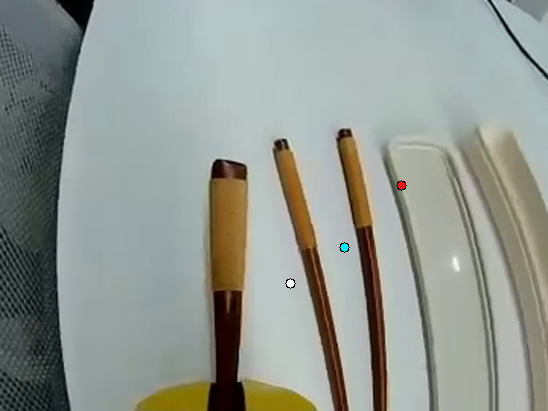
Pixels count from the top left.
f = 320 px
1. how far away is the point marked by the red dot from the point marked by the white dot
92 mm
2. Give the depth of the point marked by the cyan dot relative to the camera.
163 mm
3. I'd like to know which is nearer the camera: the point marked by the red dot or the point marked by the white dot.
The point marked by the white dot
